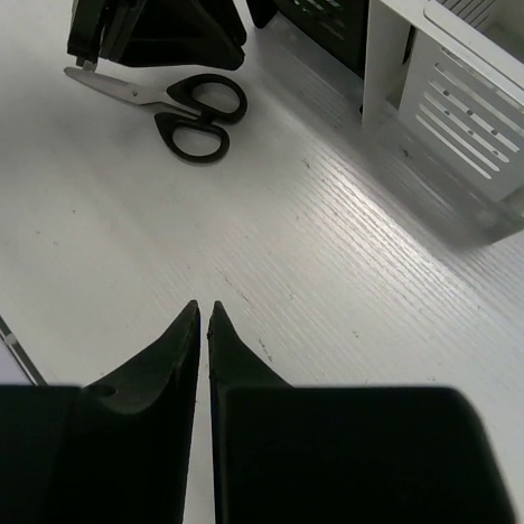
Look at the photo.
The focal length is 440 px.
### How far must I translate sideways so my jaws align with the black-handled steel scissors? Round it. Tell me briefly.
Around 3 centimeters left.

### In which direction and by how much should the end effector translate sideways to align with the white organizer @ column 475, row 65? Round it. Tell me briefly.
Roughly 9 centimeters right for the white organizer.

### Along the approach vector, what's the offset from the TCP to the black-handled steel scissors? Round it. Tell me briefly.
Approximately 21 centimeters.

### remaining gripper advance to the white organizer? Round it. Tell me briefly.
Roughly 7 centimeters.

